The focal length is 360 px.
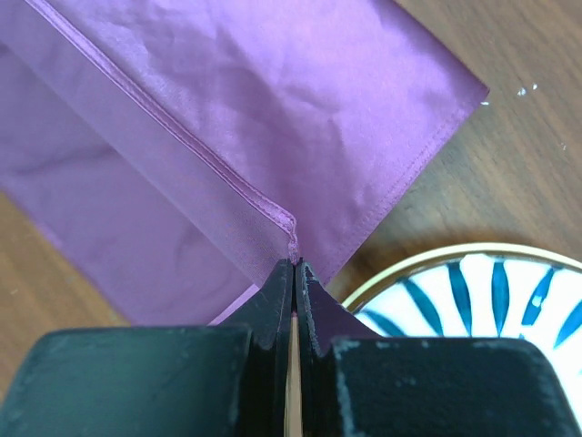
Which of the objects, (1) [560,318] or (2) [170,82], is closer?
(1) [560,318]

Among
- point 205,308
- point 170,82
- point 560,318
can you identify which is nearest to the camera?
point 560,318

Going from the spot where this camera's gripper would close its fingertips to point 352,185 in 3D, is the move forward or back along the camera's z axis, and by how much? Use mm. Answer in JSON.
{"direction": "forward", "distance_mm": 45}

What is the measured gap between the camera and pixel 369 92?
0.614 ft

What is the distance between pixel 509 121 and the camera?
0.201 meters

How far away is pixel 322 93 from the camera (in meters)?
0.194

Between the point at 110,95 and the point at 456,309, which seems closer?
the point at 456,309

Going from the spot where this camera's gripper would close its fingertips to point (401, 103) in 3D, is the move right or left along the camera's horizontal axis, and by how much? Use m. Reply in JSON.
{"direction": "right", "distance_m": 0.054}

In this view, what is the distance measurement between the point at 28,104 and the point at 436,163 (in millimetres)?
283

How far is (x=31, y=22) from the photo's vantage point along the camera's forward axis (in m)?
0.239

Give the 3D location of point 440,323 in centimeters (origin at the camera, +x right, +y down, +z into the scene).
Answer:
(8.0, 5.6, 19.9)

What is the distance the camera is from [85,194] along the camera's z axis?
25.3 centimetres

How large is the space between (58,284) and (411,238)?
25.9 cm

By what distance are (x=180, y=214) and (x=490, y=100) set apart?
0.662 ft

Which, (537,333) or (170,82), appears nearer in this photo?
(537,333)

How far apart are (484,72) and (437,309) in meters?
0.136

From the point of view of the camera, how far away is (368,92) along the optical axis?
0.614ft

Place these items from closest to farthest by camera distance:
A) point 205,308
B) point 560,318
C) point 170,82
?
point 560,318
point 170,82
point 205,308

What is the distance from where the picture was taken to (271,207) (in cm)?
20.5

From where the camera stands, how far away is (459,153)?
0.208m

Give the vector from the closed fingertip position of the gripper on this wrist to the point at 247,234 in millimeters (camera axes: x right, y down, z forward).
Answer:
(-29, -12, 66)

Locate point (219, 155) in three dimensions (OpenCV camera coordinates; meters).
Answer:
(-0.047, -0.041, 0.213)

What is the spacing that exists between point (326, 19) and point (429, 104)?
0.243 ft

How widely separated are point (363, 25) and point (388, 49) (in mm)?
20

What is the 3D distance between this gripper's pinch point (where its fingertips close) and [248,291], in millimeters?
96

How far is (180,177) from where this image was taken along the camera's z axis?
8.70 inches

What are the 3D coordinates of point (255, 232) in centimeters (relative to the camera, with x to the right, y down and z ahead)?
(-2.6, 0.5, 21.3)
